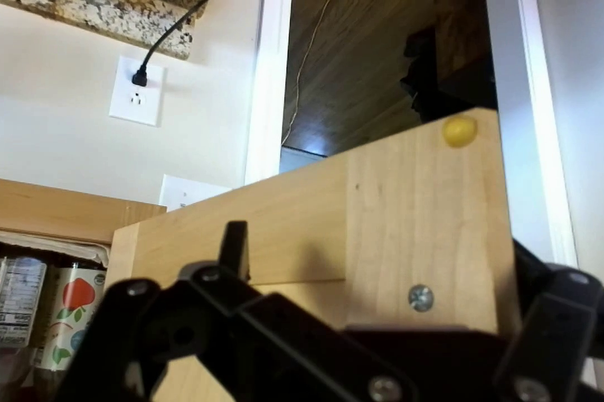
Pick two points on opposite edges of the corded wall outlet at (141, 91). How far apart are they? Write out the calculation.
Actual span ≈ 8.1 cm
Edges: (114, 86), (160, 95)
Span in the image = √((160 - 114)² + (95 - 86)²) = 47 px
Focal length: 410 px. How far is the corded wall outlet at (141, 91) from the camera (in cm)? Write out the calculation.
Distance = focal length × actual span / span in the image = 410 × 8.1 / 47 = 70.7 cm
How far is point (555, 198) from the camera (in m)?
1.24
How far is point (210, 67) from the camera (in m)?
0.83
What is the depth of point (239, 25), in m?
0.88
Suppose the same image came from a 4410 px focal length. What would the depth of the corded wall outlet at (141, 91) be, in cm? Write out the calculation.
Distance = focal length × actual span / span in the image = 4410 × 8.1 / 47 = 760.0 cm
